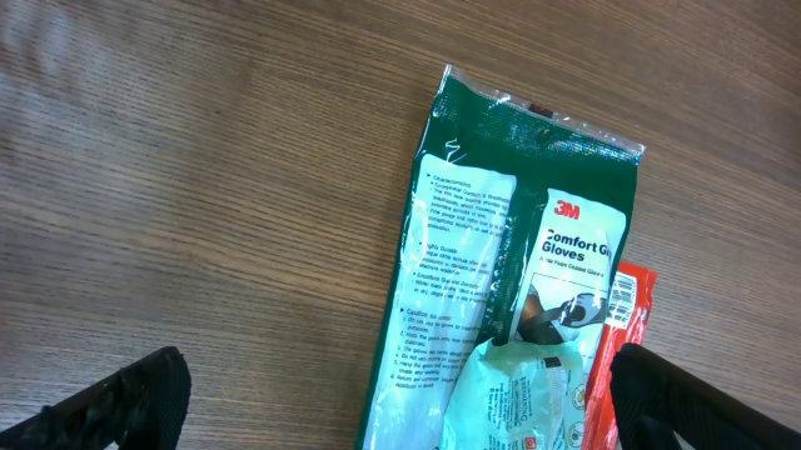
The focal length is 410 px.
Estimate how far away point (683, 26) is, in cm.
25.6
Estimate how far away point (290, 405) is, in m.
0.198
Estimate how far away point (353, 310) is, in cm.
20.5
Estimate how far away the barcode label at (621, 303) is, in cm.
24.4
